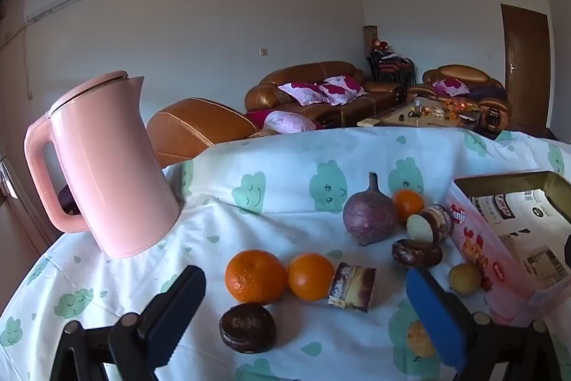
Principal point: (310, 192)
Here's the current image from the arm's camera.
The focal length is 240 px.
Question: What translation vector, in inches, points from the camera to the pink kettle? Axes: x forward, y left, z up.
Answer: (9.2, 8.3, -0.3)

Question: Estimate where the purple beet is relative to the camera in 3D, returning x, y, z in inches with axes x forward, y left, z up.
Answer: (7.9, -2.2, -0.5)

